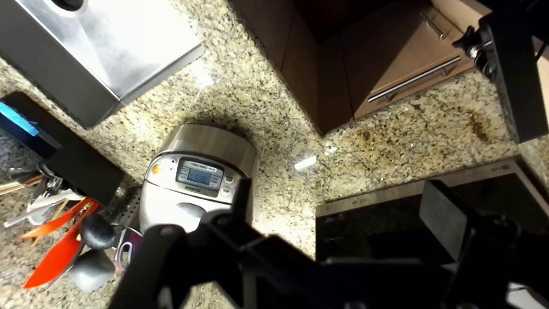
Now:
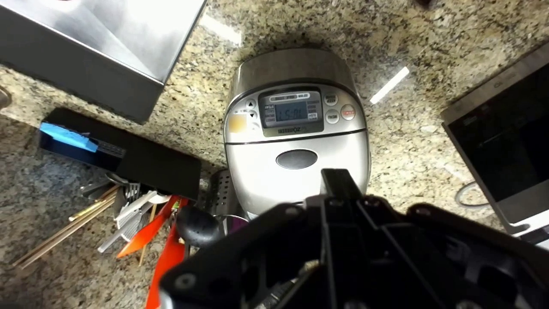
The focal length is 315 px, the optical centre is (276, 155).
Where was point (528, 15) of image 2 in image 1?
[382, 166]
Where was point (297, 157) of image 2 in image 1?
[192, 208]
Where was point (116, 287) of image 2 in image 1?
[3, 258]
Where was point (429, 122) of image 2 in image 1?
[309, 209]
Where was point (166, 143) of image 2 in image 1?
[100, 151]
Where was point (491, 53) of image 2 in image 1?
[357, 180]
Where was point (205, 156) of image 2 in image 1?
[130, 171]
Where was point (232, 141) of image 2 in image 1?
[150, 181]
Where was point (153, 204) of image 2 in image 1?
[67, 199]
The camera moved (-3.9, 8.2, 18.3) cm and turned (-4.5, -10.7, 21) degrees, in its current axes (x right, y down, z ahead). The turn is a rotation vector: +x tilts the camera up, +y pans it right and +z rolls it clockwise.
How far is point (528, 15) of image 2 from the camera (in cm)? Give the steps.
In image 1: (382, 166)
Lens distortion: small
Without the rotation = (382, 166) rotated by (4.5, 10.7, -21) degrees = (444, 88)
Shift in x = 444 - 528 = -84 px
Pixels from centre = 444 - 276 = 168 px
Depth = (focal length * move right - pixels from centre * move ahead) / shift = (315 * (-3.9) - 168 * 18.3) / (-84) = (-1228.5 - 3074.4) / (-84) = -4302.9 / (-84) = 51.2 cm
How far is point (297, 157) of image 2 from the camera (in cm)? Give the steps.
In image 1: (192, 208)
Lens distortion: small
Without the rotation = (192, 208) rotated by (4.5, 10.7, -21) degrees = (271, 197)
Shift in y = 197 - 157 = 40 px
Pixels from centre = 197 - 155 = 42 px
Depth = (focal length * move down - pixels from centre * move ahead) / shift = (315 * 8.2 - 42 * 18.3) / 40 = (2583 - 768.6) / 40 = 1814.4 / 40 = 45.4 cm
